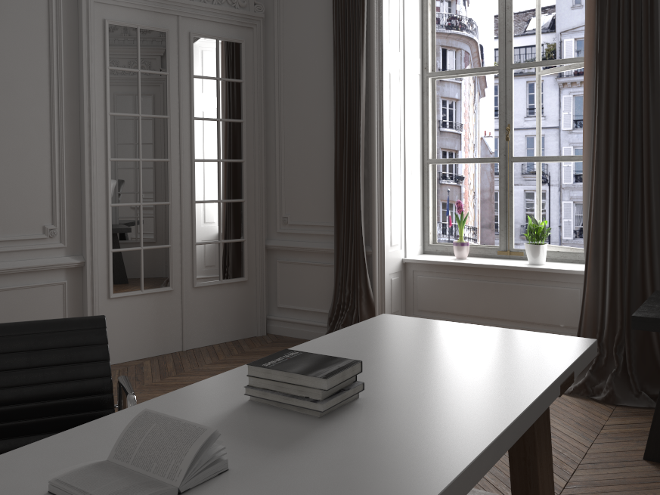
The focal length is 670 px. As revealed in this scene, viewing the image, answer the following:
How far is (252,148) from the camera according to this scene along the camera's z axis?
5614 mm

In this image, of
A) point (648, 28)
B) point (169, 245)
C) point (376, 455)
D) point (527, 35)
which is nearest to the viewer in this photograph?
point (376, 455)

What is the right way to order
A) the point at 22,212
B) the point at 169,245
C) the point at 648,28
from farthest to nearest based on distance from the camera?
1. the point at 169,245
2. the point at 22,212
3. the point at 648,28

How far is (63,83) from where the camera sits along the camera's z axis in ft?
15.0

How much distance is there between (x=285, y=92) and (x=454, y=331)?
3.46m

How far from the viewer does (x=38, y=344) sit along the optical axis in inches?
81.7

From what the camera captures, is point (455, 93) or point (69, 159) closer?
point (69, 159)

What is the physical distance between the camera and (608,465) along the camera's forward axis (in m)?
3.25

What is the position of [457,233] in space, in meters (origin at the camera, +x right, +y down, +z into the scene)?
(1.60, -0.18, 8.47)

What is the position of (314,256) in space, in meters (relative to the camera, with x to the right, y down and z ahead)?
(-0.13, 0.07, 5.60)

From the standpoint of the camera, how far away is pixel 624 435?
11.9 feet

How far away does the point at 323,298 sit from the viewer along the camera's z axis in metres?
5.58

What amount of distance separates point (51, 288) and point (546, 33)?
6.17 meters

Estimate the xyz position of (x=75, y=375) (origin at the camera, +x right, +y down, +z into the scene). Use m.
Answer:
(-0.79, 0.39, 2.09)

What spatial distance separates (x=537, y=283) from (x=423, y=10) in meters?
2.46

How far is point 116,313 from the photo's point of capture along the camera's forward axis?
4937 millimetres

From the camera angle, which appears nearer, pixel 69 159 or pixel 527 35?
pixel 69 159

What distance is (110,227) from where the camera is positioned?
15.9 ft

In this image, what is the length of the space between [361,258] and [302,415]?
348 cm

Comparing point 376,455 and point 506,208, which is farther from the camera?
point 506,208

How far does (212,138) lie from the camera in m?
5.35

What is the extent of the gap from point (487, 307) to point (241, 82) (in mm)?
2685

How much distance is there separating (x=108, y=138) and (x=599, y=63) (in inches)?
133
